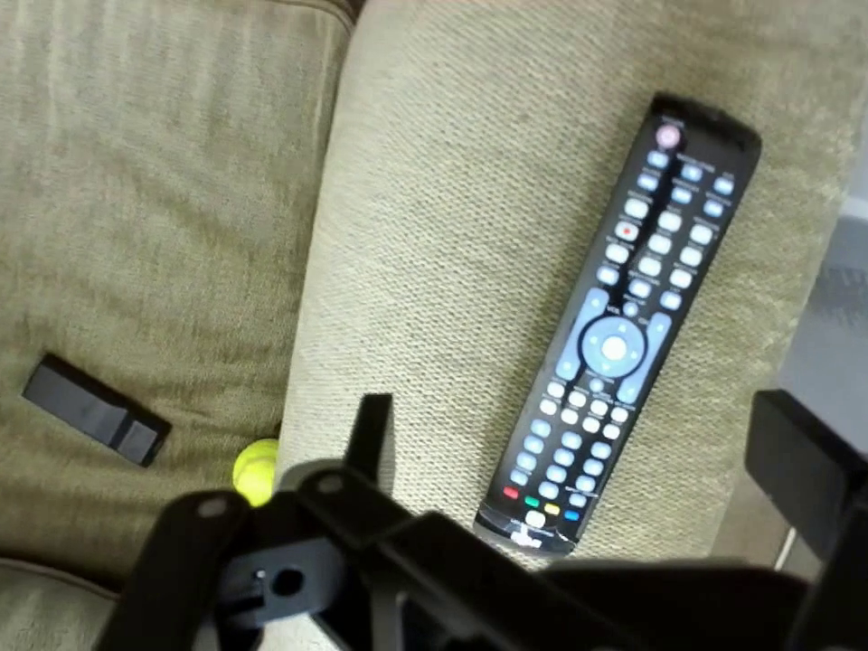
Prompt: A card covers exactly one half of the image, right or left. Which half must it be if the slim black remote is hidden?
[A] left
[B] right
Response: B

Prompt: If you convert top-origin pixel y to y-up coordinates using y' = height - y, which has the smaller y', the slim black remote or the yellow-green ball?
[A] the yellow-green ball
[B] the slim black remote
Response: A

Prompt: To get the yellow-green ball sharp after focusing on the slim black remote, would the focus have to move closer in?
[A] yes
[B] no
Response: B

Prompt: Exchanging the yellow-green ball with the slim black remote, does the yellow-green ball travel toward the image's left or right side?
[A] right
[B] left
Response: A

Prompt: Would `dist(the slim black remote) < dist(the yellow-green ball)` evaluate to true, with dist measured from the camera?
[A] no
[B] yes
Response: B

